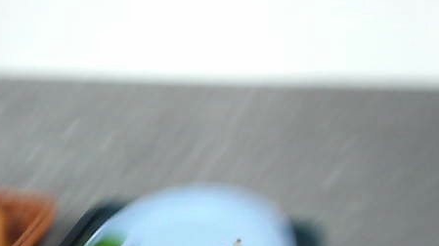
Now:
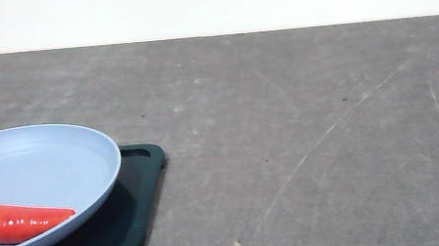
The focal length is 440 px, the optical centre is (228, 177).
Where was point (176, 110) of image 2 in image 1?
[327, 180]
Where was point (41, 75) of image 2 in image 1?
[200, 116]
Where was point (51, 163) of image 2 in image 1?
[221, 229]
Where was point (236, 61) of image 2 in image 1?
[385, 124]
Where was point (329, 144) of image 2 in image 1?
out of view
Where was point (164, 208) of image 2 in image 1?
out of view
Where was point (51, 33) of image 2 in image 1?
[208, 70]
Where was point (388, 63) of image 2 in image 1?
out of view
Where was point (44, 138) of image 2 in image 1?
[216, 202]
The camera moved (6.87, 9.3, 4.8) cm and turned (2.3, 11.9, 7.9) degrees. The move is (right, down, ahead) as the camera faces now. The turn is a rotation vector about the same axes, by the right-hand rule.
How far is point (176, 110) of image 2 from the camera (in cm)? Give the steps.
Match in image 1: (327, 180)
Lens distortion: small
Without the rotation = (327, 180) rotated by (-2.3, -11.9, -7.9) degrees = (235, 190)
Disparity in y = 190 − 110 = 80 px
Pixels from centre = 190 − 177 = 13 px
Depth = (focal length × move down − pixels from centre × move ahead) / disparity = (440 × 9.3 − 13 × 4.8) / 80 = (4092 − 62.4) / 80 = 4029.6 / 80 = 50.4 cm
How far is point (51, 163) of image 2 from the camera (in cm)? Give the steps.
Match in image 1: (221, 229)
Lens distortion: small
Without the rotation = (221, 229) rotated by (-2.3, -11.9, -7.9) degrees = (137, 255)
Disparity in y = 255 − 163 = 92 px
Pixels from centre = 255 − 177 = 78 px
Depth = (focal length × move down − pixels from centre × move ahead) / disparity = (440 × 9.3 − 78 × 4.8) / 92 = (4092 − 374.4) / 92 = 3717.6 / 92 = 40.4 cm
